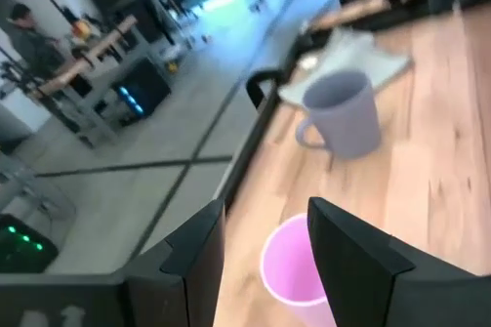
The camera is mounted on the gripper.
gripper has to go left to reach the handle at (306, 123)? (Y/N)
N
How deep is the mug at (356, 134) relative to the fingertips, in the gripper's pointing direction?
29.6 centimetres
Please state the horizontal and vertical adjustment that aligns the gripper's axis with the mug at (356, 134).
14.5 centimetres right, 5.5 centimetres down
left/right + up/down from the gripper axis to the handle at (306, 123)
8.3 centimetres right, 4.5 centimetres down
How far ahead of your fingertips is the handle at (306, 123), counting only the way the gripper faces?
31.4 centimetres
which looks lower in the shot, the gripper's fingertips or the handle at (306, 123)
the gripper's fingertips
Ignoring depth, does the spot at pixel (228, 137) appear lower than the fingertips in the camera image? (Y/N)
N
